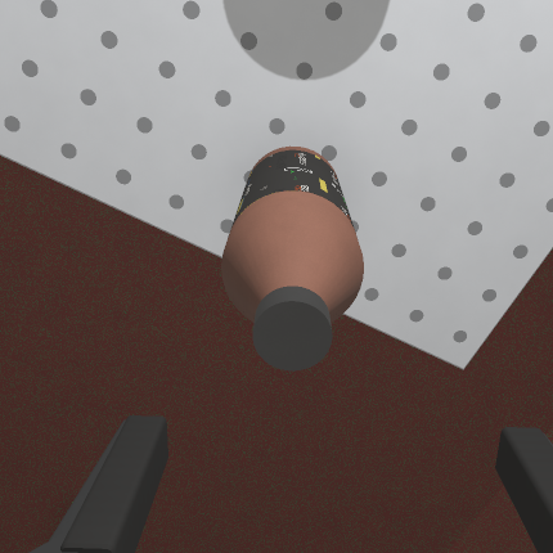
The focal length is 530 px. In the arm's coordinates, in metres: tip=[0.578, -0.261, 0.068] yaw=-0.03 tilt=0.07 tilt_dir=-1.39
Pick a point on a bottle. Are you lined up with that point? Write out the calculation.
Bottle: pixel (292, 256)
Where the gripper would land: (315, 269)
Error right in the image ≈ -0.010 m
Error up in the image ≈ 0.005 m
Image right, in the arm's axes = (cos(yaw), sin(yaw)) = (cos(-0.03), sin(-0.03)) = (1.000, -0.030)
Image up, in the arm's axes = (-sin(yaw), cos(yaw)) = (0.030, 1.000)
Move = error right × image right + error up × image up = -0.010 × (1.000, -0.030) + 0.005 × (0.030, 1.000) = (-0.010, 0.005) m
Goal = tip + move = (0.578, -0.261) + (-0.010, 0.005) = (0.568, -0.256) m
Distance to move = √((-0.010)² + 0.005²) = 0.011 m
Lined up (within 0.02 m)? 0.011 < 0.02, so yes
